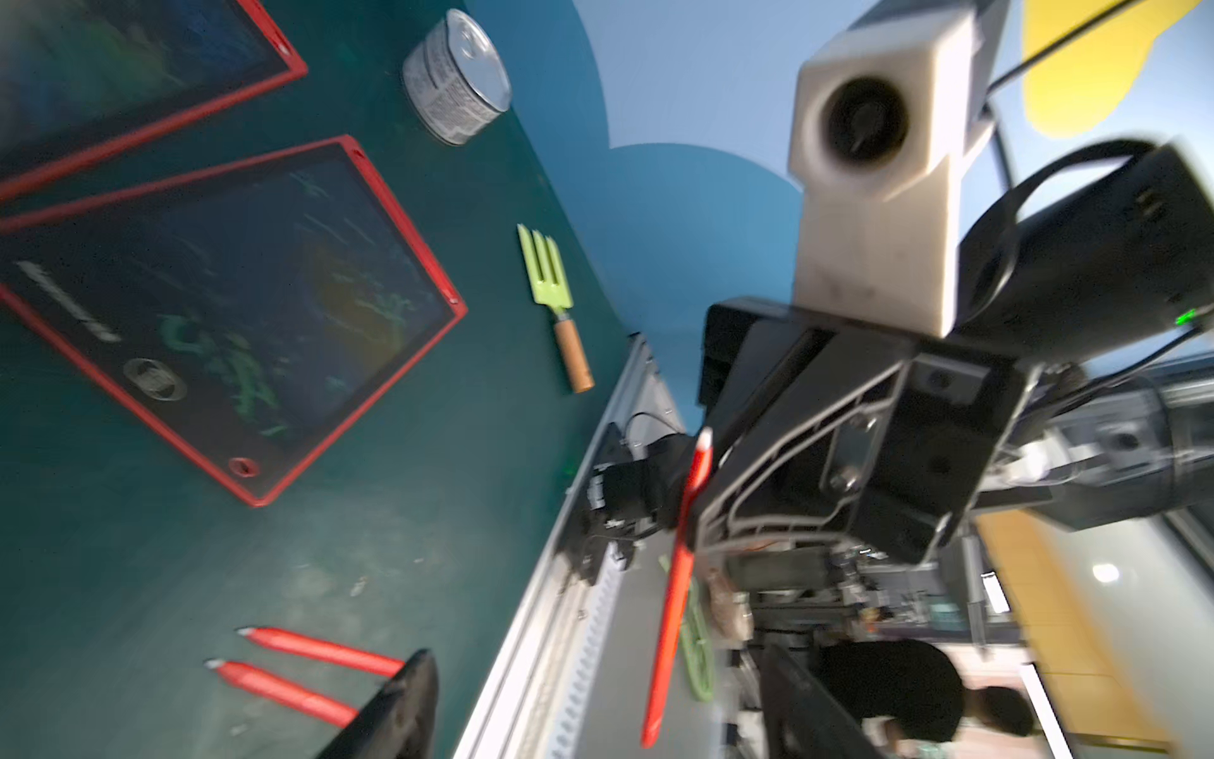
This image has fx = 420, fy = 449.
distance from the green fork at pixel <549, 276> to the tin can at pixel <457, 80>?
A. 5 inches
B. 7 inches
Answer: B
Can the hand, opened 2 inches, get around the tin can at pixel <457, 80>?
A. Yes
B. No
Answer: B
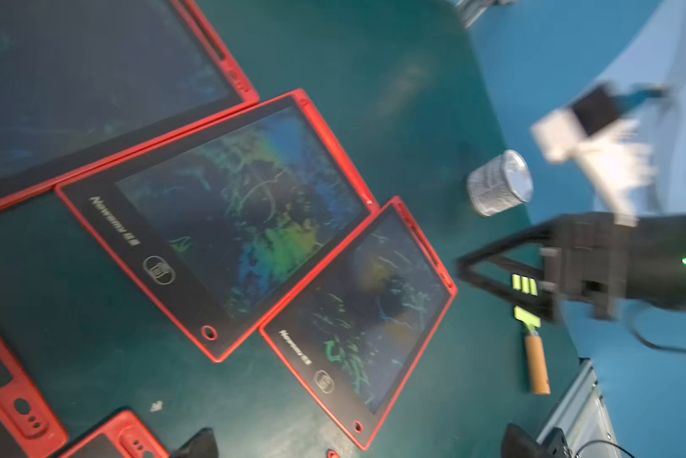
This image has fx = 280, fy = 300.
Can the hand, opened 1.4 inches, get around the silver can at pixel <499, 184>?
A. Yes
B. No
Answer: B
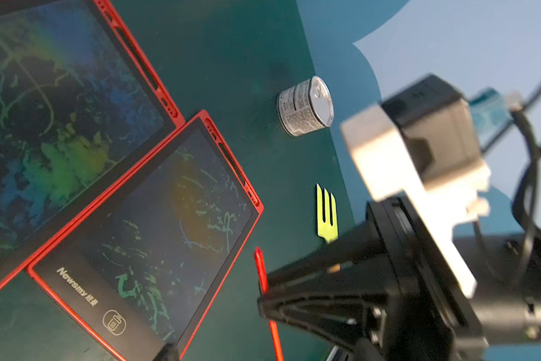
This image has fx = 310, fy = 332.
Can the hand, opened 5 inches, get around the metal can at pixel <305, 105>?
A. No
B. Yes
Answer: B
